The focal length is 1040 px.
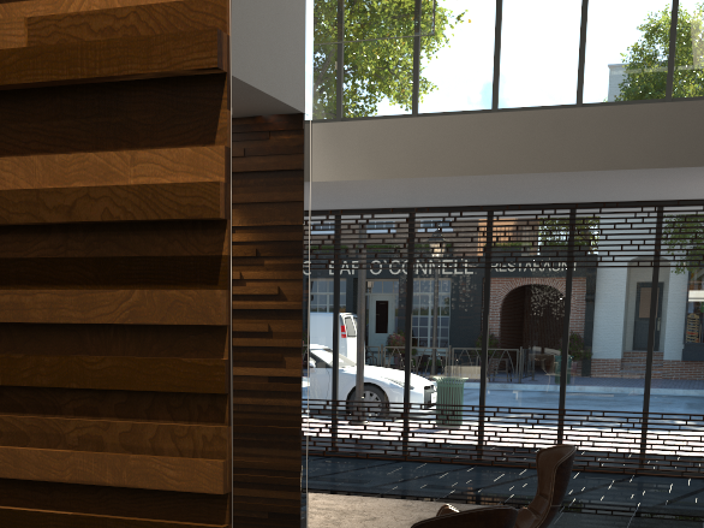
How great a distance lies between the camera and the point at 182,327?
4.84 ft

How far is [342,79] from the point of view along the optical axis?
1228cm

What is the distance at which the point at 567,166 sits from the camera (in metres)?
9.11

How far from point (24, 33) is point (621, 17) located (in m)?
10.5

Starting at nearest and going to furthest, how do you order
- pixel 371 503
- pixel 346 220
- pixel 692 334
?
pixel 371 503 → pixel 692 334 → pixel 346 220

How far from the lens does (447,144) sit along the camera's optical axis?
9454 mm

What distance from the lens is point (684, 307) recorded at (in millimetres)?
10946

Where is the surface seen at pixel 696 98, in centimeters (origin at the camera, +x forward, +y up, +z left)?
(1106, 155, -338)

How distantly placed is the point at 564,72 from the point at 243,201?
34.2ft

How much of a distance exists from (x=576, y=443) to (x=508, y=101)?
3.65 metres

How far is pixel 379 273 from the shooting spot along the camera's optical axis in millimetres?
12019

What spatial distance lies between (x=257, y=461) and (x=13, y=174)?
1.78 feet

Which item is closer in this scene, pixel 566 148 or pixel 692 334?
pixel 566 148

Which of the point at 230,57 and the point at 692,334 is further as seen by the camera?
the point at 692,334

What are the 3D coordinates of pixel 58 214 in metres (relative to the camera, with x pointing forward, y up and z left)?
(1.52, 0.07, 0.42)

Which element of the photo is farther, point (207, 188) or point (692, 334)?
point (692, 334)

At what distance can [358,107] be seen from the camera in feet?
40.0

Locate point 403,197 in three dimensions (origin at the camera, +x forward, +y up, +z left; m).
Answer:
(10.99, 0.63, -0.51)

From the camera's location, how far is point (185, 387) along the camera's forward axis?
57.3 inches

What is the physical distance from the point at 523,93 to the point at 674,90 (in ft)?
4.92

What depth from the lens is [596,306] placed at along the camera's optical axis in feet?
36.8

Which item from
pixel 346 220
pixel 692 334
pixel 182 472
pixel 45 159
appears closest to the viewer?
pixel 182 472

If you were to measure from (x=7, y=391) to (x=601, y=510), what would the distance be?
7.88 metres
